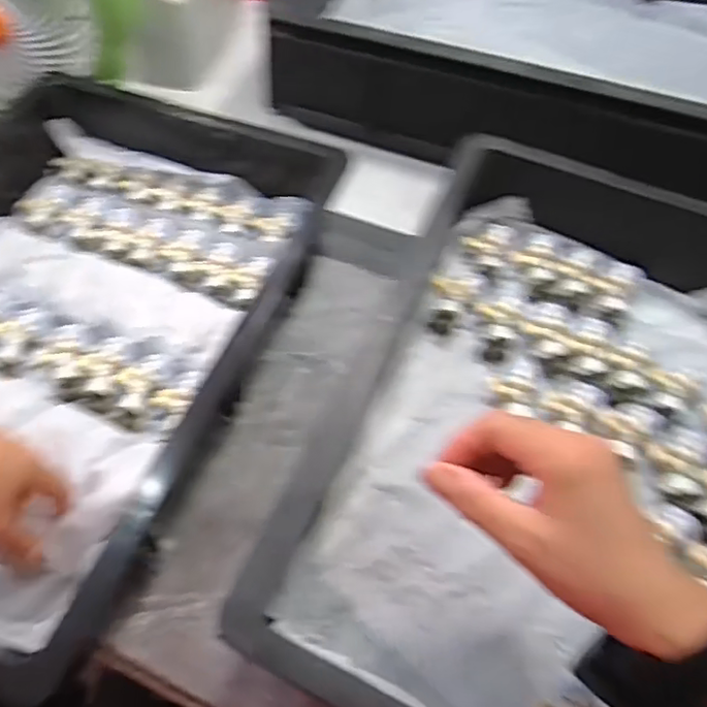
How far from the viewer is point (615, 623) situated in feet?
0.914

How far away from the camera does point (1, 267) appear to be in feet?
1.544

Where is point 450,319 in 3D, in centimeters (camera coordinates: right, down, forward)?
(7.3, -2.8, 51.2)

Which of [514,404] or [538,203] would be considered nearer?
[514,404]

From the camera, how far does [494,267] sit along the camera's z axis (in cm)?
55.7

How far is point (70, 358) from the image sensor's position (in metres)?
0.435

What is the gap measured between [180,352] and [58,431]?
0.351 feet

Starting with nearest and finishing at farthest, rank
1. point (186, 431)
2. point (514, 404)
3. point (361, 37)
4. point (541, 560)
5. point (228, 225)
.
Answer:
point (541, 560) < point (186, 431) < point (514, 404) < point (228, 225) < point (361, 37)

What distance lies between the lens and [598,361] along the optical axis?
1.676 ft

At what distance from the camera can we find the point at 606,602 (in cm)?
28.0

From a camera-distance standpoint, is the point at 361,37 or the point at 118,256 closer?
the point at 118,256

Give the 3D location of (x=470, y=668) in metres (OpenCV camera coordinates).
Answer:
(0.066, 0.189, 0.384)

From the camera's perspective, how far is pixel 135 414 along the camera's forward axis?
430 millimetres

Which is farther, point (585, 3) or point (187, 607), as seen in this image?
point (585, 3)

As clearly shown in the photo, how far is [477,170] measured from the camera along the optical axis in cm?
53.4

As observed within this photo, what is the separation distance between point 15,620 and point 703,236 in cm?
57.3

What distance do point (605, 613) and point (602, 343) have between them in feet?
0.931

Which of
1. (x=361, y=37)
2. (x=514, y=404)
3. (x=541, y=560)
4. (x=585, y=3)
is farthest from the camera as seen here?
(x=585, y=3)

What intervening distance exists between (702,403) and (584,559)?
28.1 cm

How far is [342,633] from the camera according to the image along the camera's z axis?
1.249 feet

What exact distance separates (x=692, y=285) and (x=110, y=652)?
53.0 cm

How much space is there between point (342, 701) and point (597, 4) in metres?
0.815

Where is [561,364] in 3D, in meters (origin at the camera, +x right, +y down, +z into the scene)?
(0.161, 0.009, 0.518)
